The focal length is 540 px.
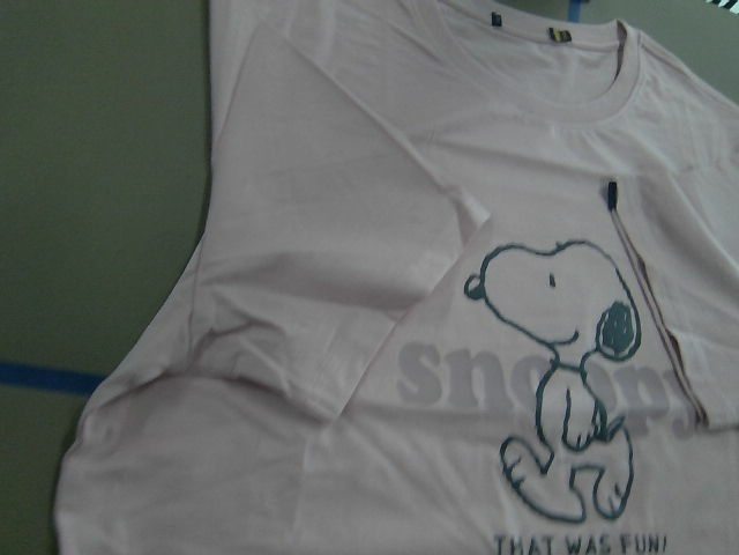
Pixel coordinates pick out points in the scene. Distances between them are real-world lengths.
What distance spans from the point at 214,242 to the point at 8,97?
0.123 meters

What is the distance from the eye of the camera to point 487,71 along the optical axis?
1.200 feet

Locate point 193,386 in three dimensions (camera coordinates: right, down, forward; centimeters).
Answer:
(-8.2, 4.9, 25.0)

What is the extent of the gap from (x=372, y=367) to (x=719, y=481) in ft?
0.751

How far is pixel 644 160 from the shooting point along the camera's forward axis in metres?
0.385

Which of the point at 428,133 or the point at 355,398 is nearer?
the point at 355,398

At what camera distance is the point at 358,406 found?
27.0 cm

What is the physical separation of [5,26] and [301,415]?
0.251 m

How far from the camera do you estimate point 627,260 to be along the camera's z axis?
1.159 feet

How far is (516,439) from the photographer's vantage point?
11.47 inches

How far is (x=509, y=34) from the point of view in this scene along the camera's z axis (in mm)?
382

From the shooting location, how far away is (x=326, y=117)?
317mm

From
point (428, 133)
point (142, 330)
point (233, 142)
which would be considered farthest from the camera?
point (428, 133)

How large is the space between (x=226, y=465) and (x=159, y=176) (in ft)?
0.485

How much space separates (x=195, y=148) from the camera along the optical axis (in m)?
0.287

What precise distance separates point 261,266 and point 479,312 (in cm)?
12.5

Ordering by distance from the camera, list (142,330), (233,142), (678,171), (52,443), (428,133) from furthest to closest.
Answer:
(678,171)
(428,133)
(233,142)
(142,330)
(52,443)

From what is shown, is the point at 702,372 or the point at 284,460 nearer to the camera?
the point at 284,460

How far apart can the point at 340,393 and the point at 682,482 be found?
0.215m

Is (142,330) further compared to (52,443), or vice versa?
(142,330)

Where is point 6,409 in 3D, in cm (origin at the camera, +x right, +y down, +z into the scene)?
(-15.4, 5.5, 22.7)

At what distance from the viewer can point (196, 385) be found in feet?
0.823

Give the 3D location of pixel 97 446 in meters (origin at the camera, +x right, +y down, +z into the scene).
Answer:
(-0.117, 0.071, 0.230)
